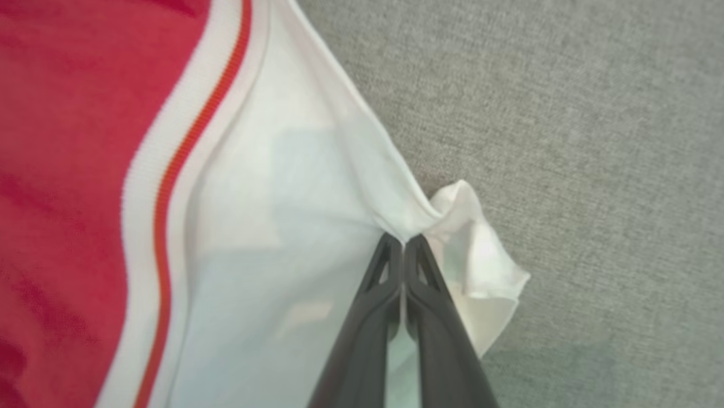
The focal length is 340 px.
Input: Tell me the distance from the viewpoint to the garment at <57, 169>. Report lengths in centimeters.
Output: Approximately 8.9 cm.
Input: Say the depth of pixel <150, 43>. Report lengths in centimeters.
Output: Looks like 8.7 cm.
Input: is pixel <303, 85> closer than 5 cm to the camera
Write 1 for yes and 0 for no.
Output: 0
